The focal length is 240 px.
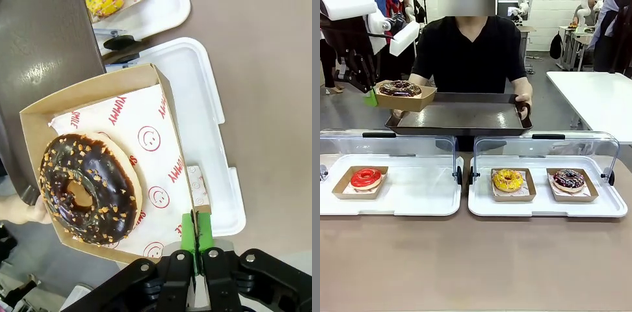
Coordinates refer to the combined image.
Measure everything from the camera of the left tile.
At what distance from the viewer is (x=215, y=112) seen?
1.422 feet

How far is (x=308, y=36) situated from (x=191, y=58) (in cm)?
24.4

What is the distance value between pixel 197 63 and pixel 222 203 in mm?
300

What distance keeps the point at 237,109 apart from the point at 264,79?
0.266 feet

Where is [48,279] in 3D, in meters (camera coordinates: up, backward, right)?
(-1.479, -2.381, -1.327)

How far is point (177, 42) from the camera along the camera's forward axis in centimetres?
39.7

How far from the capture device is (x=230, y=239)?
21.70 inches

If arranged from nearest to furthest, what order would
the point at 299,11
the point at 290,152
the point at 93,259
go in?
the point at 299,11
the point at 290,152
the point at 93,259

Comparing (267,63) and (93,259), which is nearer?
(267,63)

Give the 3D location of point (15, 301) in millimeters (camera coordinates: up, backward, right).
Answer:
(-1795, -2183, -1809)

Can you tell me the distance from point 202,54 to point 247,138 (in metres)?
0.193

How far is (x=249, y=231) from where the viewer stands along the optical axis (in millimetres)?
537

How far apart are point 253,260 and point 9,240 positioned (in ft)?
9.937

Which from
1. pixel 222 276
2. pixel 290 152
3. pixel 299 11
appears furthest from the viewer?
pixel 290 152

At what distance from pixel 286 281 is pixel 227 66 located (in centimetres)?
41.9

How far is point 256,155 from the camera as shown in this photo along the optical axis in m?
0.469

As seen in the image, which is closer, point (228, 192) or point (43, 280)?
point (228, 192)

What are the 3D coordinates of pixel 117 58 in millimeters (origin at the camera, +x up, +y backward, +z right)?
(195, -444, -80)

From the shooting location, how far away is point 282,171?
0.467 metres

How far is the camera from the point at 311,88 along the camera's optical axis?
39.0 cm

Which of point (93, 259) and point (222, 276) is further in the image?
point (93, 259)

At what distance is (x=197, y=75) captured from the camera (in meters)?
0.420

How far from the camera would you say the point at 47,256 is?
2182mm
